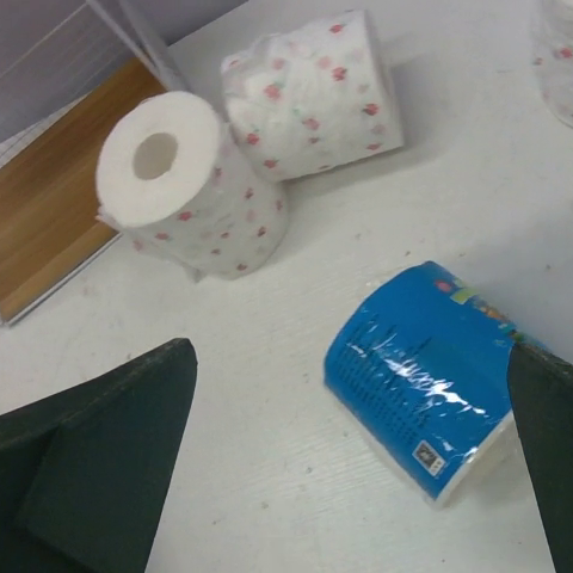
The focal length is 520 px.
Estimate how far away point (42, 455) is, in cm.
7.7
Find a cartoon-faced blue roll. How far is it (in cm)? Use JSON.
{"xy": [418, 352], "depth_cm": 27.4}
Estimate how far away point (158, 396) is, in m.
0.120
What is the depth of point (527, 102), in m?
0.421
